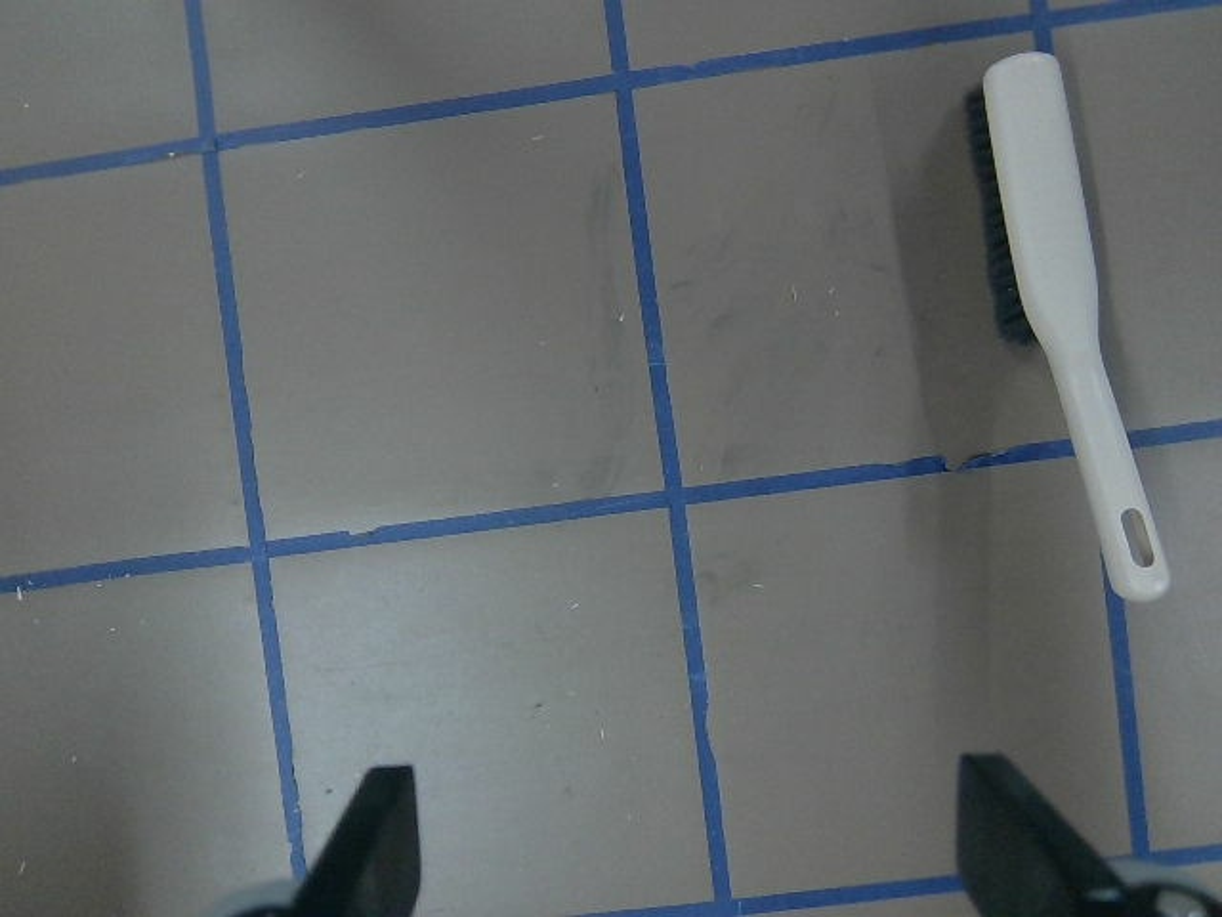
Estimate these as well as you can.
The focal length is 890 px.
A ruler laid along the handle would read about one hundred twenty-three millimetres.
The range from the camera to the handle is four hundred fourteen millimetres.
